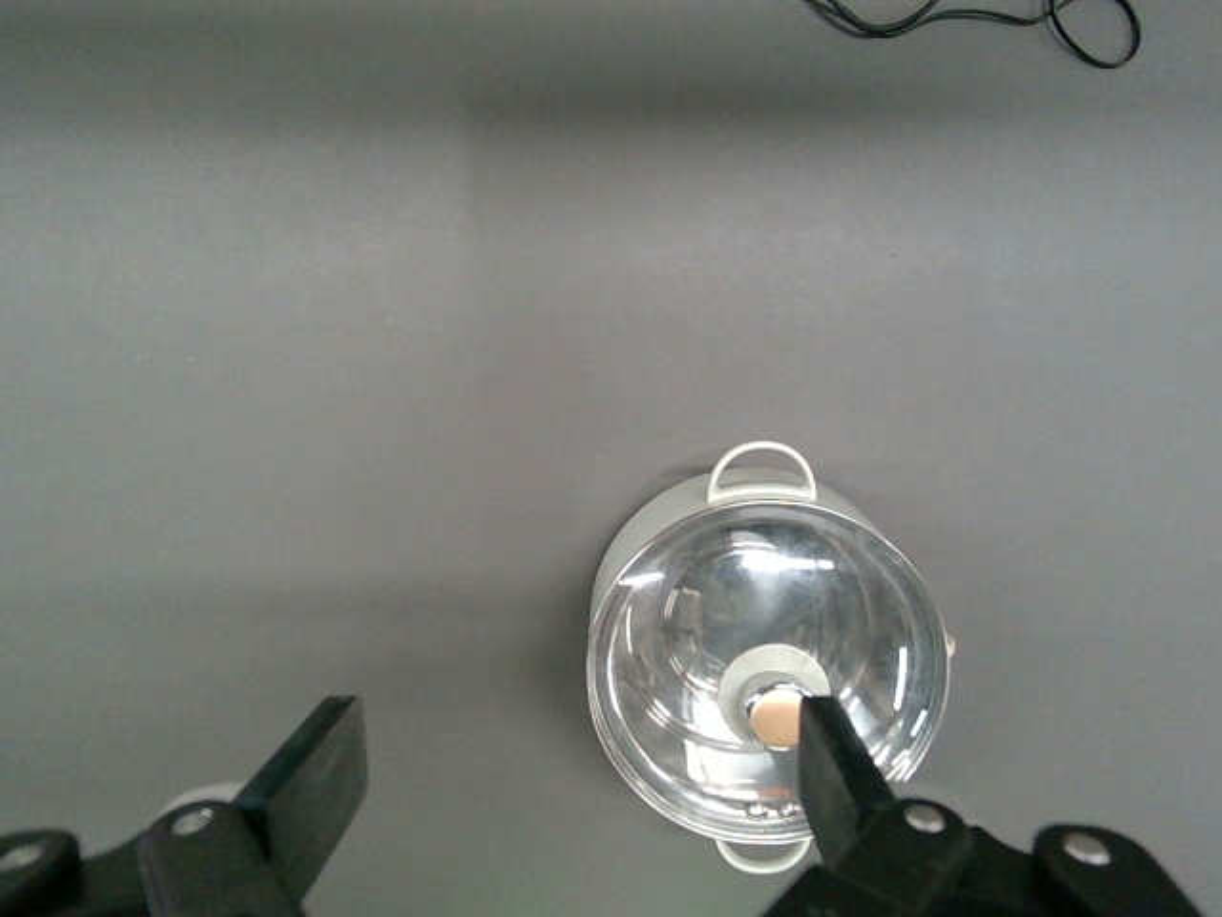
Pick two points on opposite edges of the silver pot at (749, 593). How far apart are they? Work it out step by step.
Actual span ≈ 23.3 cm
Edge pixels: (631, 786), (880, 536)
Span in the image = √((880 - 631)² + (786 - 536)²) = 353 px
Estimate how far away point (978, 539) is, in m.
0.61
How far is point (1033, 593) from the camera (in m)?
0.61
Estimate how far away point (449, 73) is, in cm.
57.0
